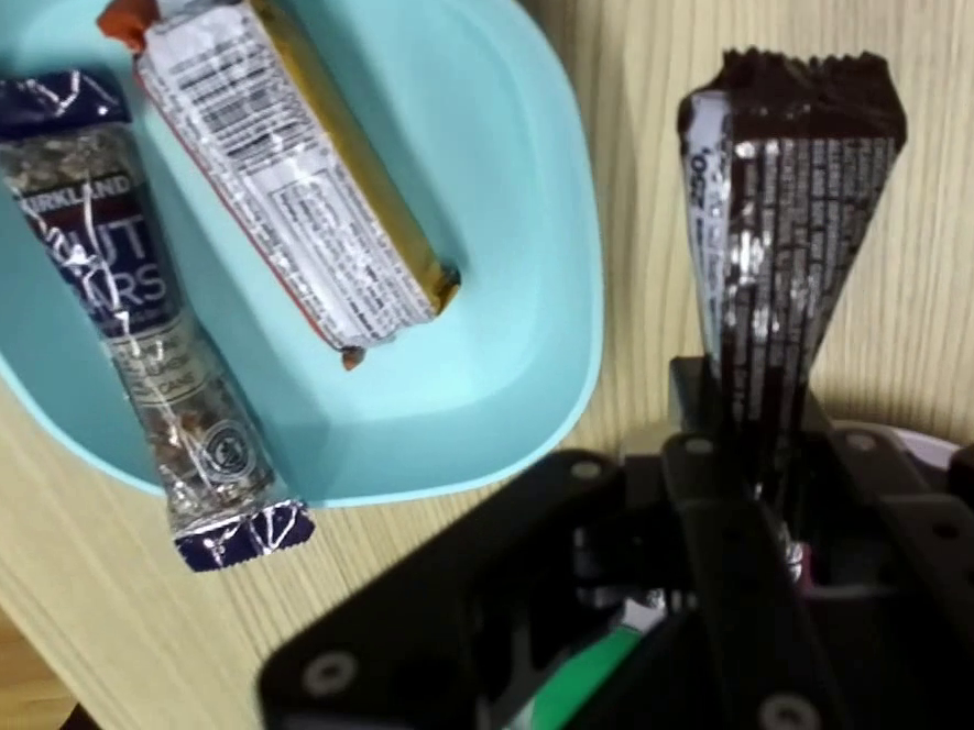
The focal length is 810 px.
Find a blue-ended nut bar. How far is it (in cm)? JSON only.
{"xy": [137, 280], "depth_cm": 24.3}
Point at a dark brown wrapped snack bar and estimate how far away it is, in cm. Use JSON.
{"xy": [790, 201], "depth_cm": 11.7}
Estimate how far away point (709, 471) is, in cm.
12.2
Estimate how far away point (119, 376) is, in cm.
28.2
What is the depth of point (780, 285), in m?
0.124
